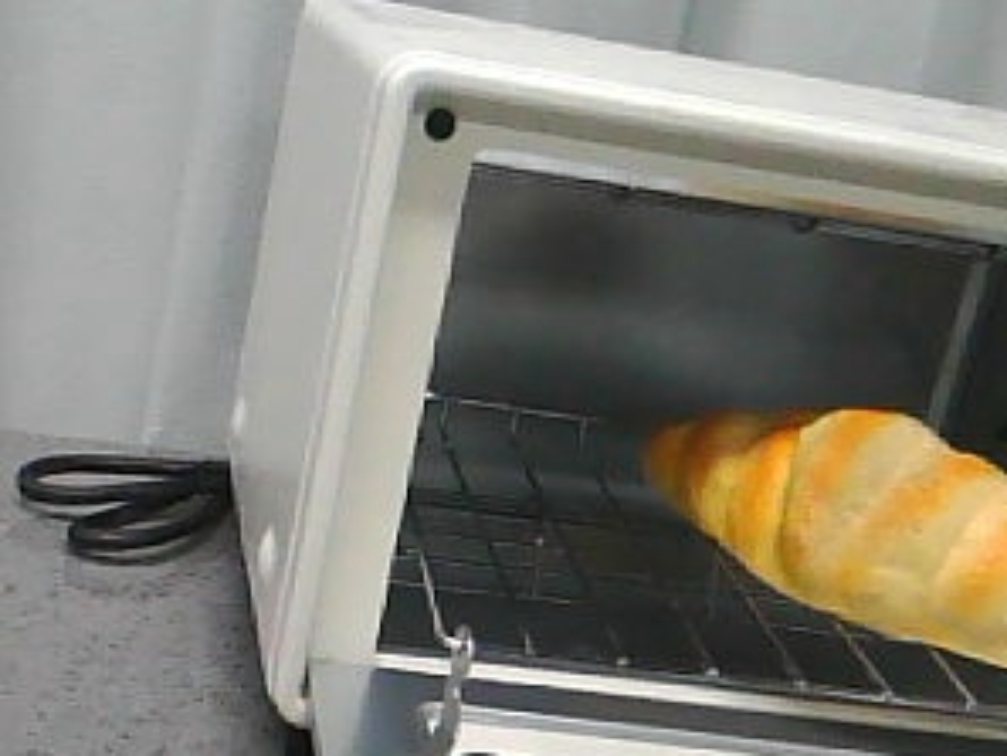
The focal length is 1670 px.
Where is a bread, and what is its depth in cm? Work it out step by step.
Location: (849, 506)
Edge pixels: (887, 633), (962, 455)
Size in pixels = √((962 - 887)² + (633 - 455)²) = 193 px
Real size ≈ 5.3 cm
Distance from the camera = focal length · real size / size in pixels = 1670 · 5.3 / 193 = 45.9 cm
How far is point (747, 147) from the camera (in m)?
0.41
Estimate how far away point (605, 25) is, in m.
0.71
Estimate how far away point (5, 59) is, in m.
0.67
